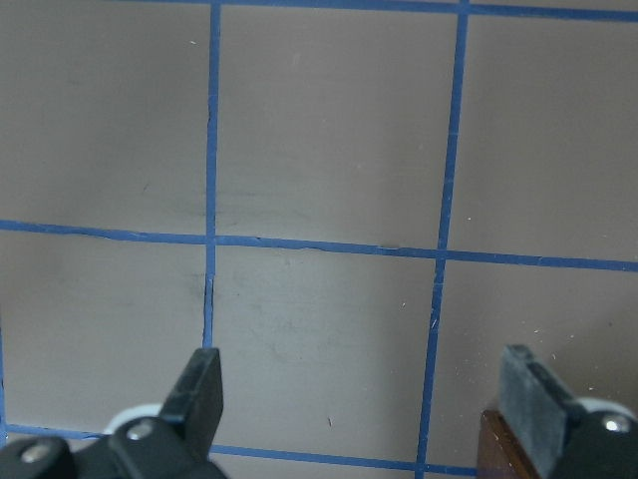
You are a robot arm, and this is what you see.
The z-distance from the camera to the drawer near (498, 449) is 43 centimetres.
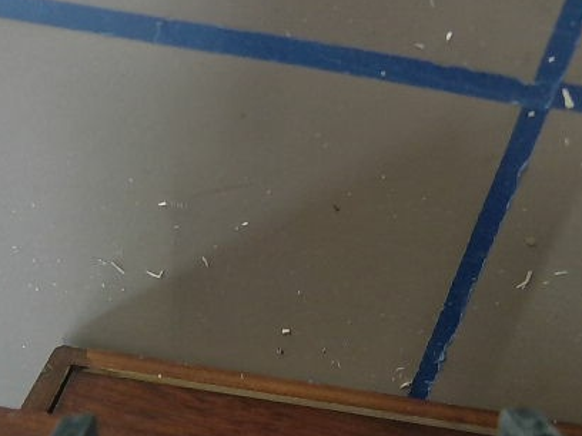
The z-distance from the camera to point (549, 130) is 26 centimetres.
